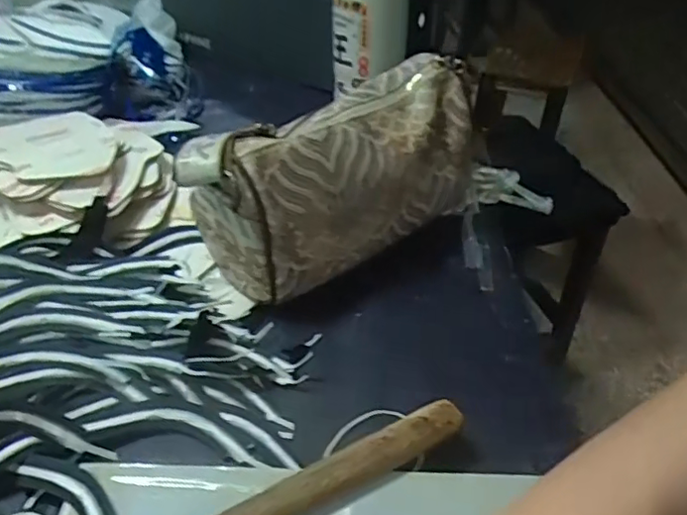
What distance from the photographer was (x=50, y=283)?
0.43 m

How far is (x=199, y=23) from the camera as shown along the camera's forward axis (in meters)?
0.84

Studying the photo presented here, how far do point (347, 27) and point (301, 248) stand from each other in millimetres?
332

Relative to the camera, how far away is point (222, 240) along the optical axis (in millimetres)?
449

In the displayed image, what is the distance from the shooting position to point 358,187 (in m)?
0.44

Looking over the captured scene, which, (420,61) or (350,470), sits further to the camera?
(420,61)

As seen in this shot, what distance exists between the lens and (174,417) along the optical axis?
38.8 cm

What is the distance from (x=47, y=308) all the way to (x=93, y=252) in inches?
2.95

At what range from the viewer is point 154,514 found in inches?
13.17

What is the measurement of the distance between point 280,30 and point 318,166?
0.41 meters

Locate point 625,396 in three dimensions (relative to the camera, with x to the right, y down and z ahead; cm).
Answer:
(62.0, 30.7, 131.4)

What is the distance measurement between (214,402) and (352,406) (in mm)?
93

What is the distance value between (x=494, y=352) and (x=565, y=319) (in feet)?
2.75

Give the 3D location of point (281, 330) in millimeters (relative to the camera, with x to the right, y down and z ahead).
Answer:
(-48, 56, 456)

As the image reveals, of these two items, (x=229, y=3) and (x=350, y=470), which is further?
(x=229, y=3)

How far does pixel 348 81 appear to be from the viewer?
0.68 meters

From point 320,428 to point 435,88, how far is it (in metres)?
0.28

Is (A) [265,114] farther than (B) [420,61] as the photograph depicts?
Yes

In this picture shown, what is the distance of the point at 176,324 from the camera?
1.393 ft

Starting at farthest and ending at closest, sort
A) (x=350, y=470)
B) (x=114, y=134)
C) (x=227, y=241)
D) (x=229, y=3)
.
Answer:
1. (x=229, y=3)
2. (x=114, y=134)
3. (x=227, y=241)
4. (x=350, y=470)

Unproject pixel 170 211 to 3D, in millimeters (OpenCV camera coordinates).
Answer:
(-164, -44, 563)

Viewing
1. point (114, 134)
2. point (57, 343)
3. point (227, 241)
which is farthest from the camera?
point (114, 134)

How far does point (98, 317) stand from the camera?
421 mm
